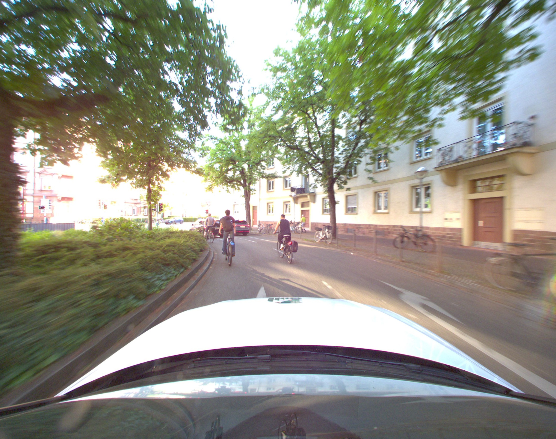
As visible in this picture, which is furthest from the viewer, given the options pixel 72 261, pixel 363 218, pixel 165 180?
pixel 363 218

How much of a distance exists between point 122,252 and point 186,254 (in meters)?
1.55

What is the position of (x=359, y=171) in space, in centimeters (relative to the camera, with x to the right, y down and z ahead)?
(631, -377, 1693)

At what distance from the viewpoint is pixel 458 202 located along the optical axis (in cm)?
1028

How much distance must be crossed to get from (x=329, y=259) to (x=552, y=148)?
8.52m

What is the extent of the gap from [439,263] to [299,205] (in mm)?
17332

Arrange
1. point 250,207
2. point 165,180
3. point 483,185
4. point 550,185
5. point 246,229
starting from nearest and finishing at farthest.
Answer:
point 550,185
point 483,185
point 165,180
point 246,229
point 250,207

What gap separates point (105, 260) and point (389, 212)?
15.0 m

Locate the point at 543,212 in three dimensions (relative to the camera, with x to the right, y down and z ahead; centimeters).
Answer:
(928, -20, 737)

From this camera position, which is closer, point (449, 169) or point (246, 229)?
point (449, 169)

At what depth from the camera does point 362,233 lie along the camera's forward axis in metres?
16.6

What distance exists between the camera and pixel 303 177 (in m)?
23.5

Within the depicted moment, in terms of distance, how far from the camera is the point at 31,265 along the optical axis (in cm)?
404

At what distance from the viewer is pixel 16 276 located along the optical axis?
308 cm

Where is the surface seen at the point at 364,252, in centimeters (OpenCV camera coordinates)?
(371, 151, 941)

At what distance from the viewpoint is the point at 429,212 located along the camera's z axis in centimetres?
1168

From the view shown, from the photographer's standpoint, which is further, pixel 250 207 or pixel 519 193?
pixel 250 207

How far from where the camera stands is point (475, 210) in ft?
32.0

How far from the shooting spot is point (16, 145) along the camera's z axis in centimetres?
369

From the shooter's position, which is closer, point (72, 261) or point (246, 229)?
point (72, 261)

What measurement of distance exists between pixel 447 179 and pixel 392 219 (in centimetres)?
442

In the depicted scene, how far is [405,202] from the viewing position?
13.2m

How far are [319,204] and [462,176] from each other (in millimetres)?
12102
